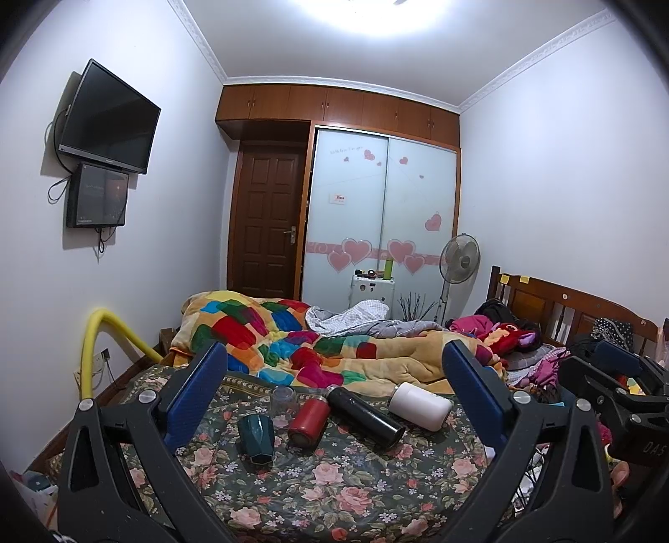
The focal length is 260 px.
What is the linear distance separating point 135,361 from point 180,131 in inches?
67.39

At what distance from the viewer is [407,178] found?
7.703ft

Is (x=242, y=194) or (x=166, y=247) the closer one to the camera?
(x=166, y=247)

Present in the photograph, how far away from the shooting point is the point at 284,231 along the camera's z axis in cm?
296.7

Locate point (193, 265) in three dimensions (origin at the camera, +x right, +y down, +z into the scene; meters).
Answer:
(-1.362, -0.033, 2.216)

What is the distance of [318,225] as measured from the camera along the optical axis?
2.39m

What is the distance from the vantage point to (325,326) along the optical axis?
125.2 cm

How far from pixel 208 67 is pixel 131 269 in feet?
6.08

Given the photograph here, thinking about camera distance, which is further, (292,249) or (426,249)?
(292,249)

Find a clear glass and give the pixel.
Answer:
(283, 401)

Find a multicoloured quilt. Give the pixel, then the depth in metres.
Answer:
(293, 334), 1.134 metres

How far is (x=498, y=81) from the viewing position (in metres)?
1.43

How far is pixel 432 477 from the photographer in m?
0.34

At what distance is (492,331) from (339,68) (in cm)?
246.1

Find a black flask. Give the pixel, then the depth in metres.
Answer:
(365, 416), 0.474 metres

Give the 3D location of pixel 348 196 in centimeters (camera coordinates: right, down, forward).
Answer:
(12.6, -68.3, 236.4)

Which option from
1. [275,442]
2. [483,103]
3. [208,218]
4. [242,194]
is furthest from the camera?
[242,194]

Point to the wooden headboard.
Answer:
[565, 305]

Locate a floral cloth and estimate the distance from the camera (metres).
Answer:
[335, 480], 0.349 metres

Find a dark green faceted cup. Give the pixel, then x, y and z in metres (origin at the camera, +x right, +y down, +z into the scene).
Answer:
(256, 439), at (-0.142, 0.308, 0.376)

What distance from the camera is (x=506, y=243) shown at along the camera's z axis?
5.364 ft

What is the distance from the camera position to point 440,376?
0.86 meters

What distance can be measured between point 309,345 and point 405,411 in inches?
23.19
